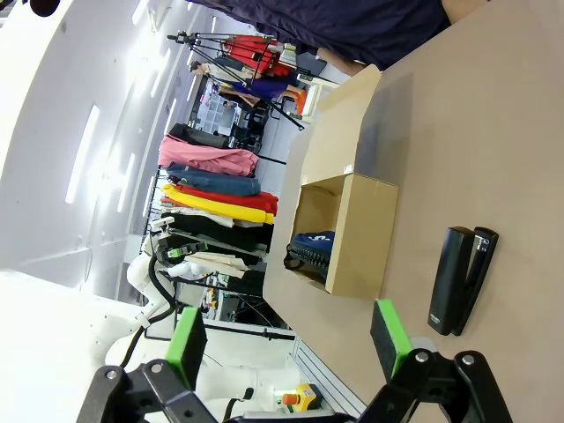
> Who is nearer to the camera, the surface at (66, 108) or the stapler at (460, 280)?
It's the stapler at (460, 280).
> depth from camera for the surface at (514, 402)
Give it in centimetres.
The surface at (514, 402) sits about 20.2cm away.
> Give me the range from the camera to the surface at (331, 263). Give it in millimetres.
Maybe 457mm.
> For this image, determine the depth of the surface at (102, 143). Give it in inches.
Somewhere near 142.6in.
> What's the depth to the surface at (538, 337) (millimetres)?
Close to 204mm.
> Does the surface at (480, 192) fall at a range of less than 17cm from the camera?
no
